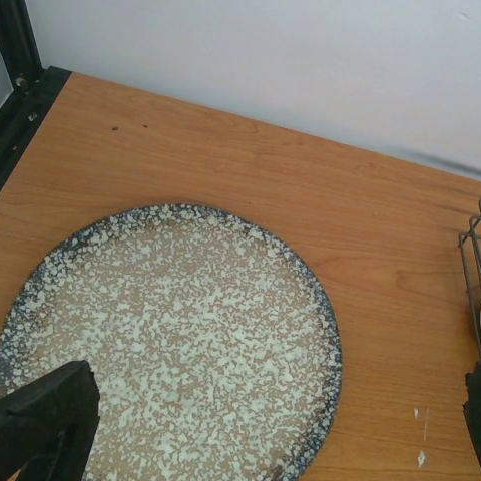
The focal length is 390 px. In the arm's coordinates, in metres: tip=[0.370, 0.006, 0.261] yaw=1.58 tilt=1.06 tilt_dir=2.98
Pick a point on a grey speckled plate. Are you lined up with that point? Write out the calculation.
Grey speckled plate: at (202, 325)
Spot straight below the gripper: (187, 469)
Offset right in the image: about -0.001 m
Offset up in the image: about 0.112 m
Image right, in the arm's axes = (cos(yaw), sin(yaw)) = (cos(1.58), sin(1.58)) = (-0.009, 1.000)
Image up, in the arm's axes = (-sin(yaw), cos(yaw)) = (-1.000, -0.009)
Move = offset right * image right + offset up * image up = -0.001 * (-0.009, 1.000) + 0.112 * (-1.000, -0.009) = (-0.112, -0.002) m
New position = tip + move = (0.370, 0.006) + (-0.112, -0.002) = (0.258, 0.004) m
Distance to move = sqrt((-0.112)^2 + (-0.002)^2) = 0.112 m
Lined up (within 0.02 m)? 0.112 >= 0.02, so no
